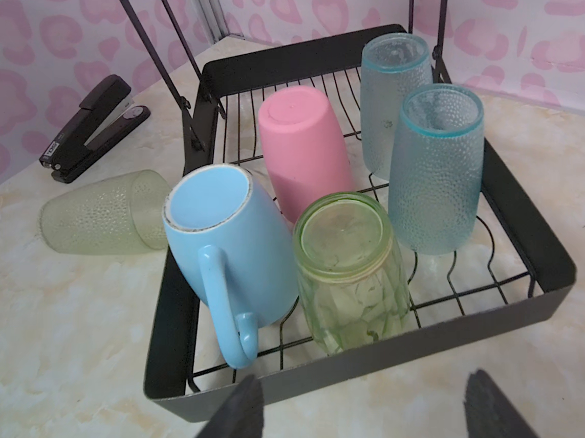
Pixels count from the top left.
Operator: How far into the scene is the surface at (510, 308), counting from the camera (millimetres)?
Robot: I'd estimate 202 millimetres.
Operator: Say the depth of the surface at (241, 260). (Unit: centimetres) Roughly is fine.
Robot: Around 23 centimetres.
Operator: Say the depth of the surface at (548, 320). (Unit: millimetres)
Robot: That's 247 millimetres.
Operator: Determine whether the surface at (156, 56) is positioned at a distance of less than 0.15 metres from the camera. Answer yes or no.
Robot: No
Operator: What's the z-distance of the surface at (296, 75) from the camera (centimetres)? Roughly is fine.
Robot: 50 centimetres or so.
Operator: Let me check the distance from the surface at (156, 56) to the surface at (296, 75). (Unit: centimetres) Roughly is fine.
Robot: Approximately 23 centimetres.
